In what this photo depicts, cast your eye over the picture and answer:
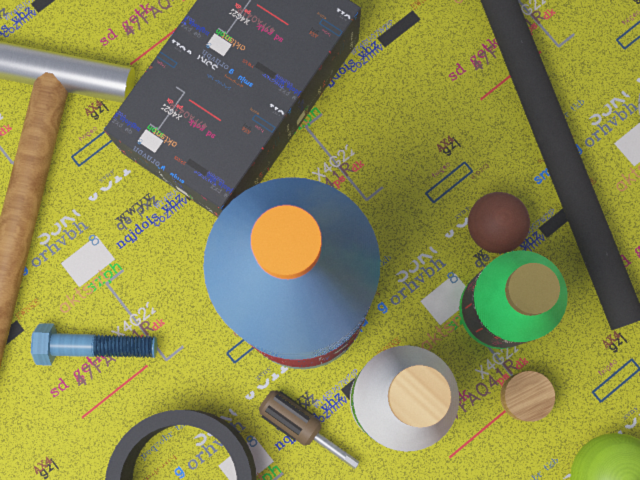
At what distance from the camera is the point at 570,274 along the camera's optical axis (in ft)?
2.555

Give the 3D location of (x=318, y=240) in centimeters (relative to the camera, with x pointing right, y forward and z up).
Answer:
(-0.1, 46.9, 0.0)

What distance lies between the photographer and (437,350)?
77.1 centimetres

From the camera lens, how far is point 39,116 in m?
0.773

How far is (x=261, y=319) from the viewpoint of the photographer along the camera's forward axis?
1.709ft

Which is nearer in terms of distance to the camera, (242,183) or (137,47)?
(242,183)

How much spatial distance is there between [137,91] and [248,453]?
0.827 ft

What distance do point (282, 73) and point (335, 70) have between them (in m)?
0.072

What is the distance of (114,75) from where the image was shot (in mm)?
776

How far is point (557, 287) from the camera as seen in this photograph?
2.111 ft

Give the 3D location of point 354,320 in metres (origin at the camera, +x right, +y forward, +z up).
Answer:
(0.017, 0.539, -0.039)

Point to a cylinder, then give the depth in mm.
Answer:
[527,396], 745 mm

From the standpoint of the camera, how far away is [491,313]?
0.674m

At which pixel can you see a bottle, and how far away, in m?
[293, 270], 0.467 m

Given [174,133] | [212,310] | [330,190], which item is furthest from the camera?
[212,310]

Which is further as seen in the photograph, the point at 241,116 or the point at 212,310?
the point at 212,310

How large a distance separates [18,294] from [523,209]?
358 mm

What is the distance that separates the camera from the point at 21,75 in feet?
2.564

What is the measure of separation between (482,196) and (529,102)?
0.242 ft
